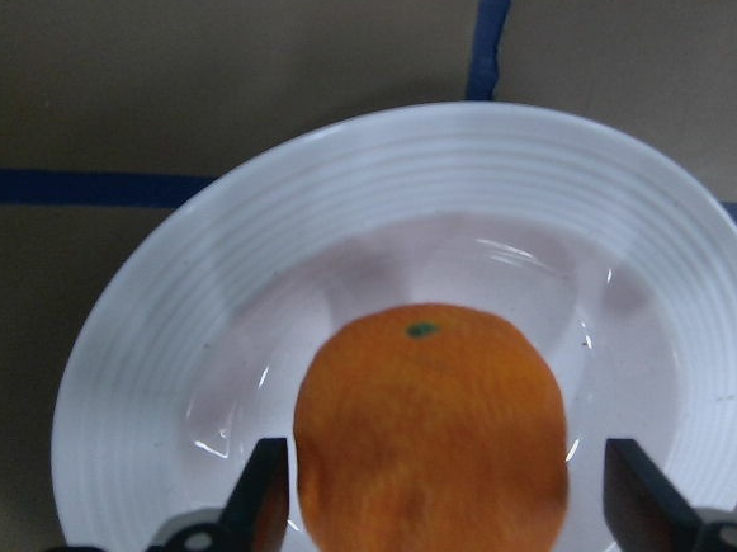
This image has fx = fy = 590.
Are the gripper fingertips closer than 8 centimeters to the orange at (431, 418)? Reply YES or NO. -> YES.
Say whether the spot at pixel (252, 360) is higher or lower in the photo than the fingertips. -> Higher.
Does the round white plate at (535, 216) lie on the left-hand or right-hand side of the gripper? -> Right.
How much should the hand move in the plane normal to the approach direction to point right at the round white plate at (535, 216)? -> Right 2.5 centimeters, up 6.6 centimeters.
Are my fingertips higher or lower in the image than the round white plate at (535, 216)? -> Lower.
